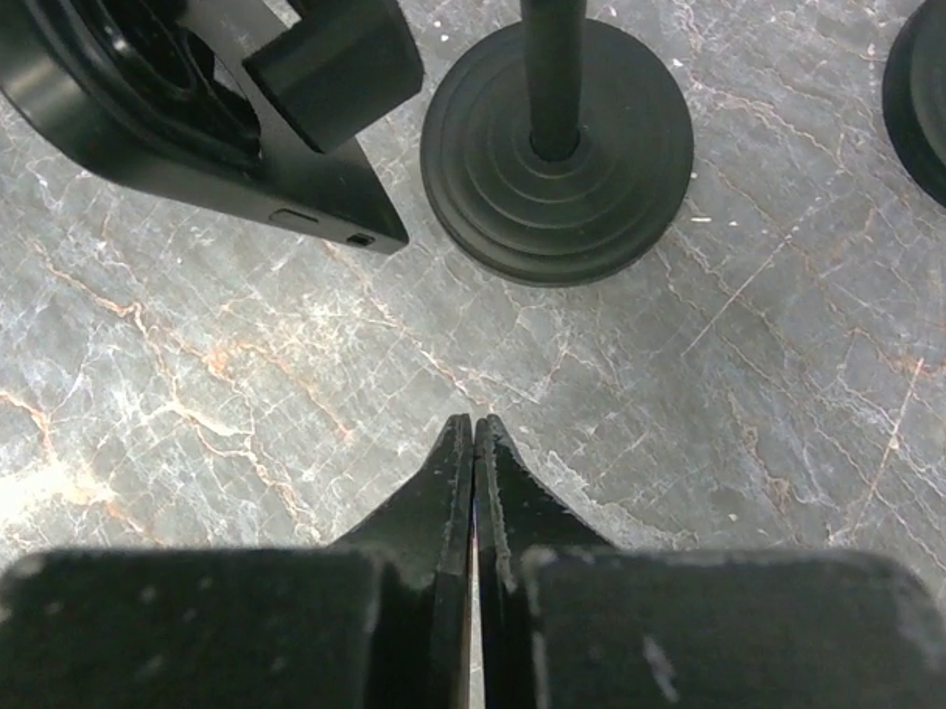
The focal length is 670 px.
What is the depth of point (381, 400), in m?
0.29
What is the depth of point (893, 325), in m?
0.27
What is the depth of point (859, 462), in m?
0.27
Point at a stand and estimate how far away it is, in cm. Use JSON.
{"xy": [556, 136], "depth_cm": 24.6}
